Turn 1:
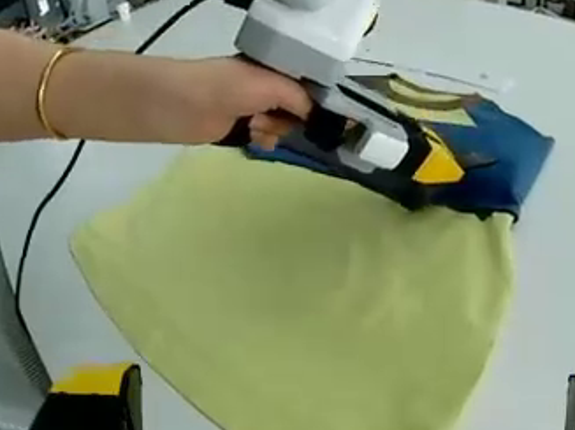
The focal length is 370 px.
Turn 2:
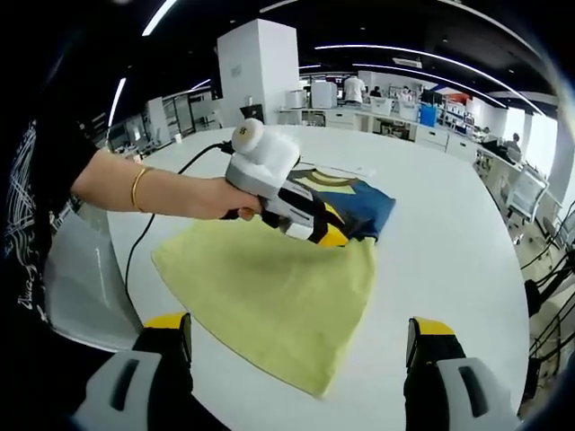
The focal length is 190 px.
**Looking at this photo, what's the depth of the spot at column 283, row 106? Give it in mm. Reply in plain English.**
Depth: 2563 mm.

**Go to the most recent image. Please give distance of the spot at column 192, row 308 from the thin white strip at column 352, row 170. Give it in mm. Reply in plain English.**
About 493 mm apart.

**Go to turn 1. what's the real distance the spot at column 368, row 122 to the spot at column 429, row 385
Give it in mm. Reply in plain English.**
Around 157 mm.

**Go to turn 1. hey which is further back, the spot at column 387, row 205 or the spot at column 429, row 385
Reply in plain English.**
My answer is the spot at column 387, row 205.

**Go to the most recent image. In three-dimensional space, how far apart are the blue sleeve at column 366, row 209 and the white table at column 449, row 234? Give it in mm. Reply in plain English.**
Straight line: 183 mm.

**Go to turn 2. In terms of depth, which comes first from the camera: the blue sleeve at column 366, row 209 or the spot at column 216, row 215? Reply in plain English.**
The spot at column 216, row 215 is closest.

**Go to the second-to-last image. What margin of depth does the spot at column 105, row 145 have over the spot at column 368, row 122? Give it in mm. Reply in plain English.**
Something like 272 mm.

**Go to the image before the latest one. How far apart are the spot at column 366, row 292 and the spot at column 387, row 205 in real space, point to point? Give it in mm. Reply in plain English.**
The distance is about 86 mm.

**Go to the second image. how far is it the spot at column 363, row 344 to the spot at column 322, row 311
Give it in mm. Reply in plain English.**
I'd say 63 mm.

